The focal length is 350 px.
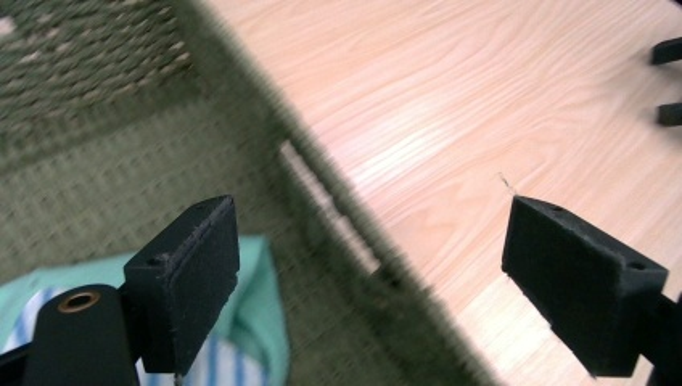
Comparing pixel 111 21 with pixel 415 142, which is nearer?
pixel 111 21

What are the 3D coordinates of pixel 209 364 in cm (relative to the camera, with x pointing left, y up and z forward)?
(7.2, -9.4, 19.0)

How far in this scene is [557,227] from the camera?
0.255 feet

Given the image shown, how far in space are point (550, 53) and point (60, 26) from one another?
0.424m

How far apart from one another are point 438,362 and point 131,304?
118 millimetres

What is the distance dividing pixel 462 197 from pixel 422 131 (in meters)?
0.066

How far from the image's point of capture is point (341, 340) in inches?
8.56

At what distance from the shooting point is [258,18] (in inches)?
13.11

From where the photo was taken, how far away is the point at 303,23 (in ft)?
1.108

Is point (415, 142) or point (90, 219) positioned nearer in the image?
point (90, 219)

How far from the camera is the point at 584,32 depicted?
387 mm

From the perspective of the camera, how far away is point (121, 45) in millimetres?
244

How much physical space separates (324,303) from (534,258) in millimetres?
162

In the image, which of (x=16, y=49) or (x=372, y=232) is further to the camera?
(x=16, y=49)

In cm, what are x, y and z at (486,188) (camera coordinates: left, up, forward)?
(-11.8, 0.4, 28.4)

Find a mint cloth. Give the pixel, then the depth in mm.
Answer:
[258, 314], 208 mm

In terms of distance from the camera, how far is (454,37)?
1.166 feet

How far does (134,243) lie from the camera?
8.93 inches
